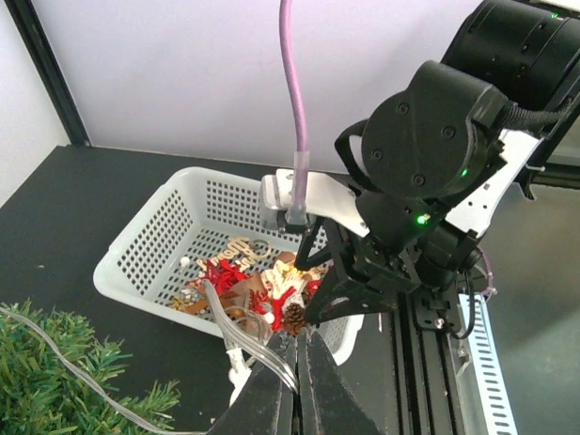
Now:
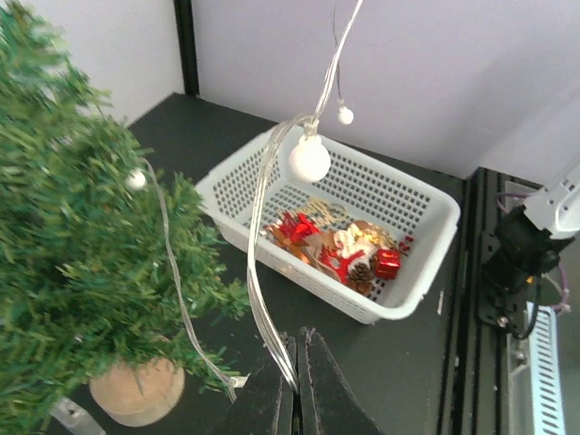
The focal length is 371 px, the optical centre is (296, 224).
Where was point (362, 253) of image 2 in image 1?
[293, 289]
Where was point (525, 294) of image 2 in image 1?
[456, 286]
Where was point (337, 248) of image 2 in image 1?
[267, 290]
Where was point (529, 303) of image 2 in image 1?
[461, 296]
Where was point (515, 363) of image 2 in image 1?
[459, 362]
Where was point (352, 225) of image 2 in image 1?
[278, 261]
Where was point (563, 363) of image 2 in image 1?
[500, 348]
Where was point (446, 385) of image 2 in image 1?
[401, 405]
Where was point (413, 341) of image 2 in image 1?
[361, 369]
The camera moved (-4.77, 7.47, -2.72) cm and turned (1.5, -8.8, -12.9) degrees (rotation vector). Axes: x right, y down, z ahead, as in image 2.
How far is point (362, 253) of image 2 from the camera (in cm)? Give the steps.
In image 1: (293, 289)
Lens distortion: small
With the camera's turn undone = (293, 289) rotated by (-1.5, 8.8, 12.9) degrees = (334, 304)
Shift in y = 304 - 253 = 51 px
Pixels from centre = 304 - 224 = 80 px
Depth = (focal length * move down - pixels from centre * move ahead) / shift = (371 * 7.47 - 80 * (-2.72)) / 51 = (2771.37 - (-217.6)) / 51 = 2988.97 / 51 = 58.6 cm
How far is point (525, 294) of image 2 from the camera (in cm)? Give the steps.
In image 1: (456, 286)
Lens distortion: small
With the camera's turn undone = (456, 286) rotated by (-1.5, 8.8, 12.9) degrees = (508, 345)
Shift in y = 345 - 294 = 51 px
Pixels from centre = 345 - 224 = 121 px
Depth = (focal length * move down - pixels from centre * move ahead) / shift = (371 * 7.47 - 121 * (-2.72)) / 51 = (2771.37 - (-329.12)) / 51 = 3100.49 / 51 = 60.8 cm
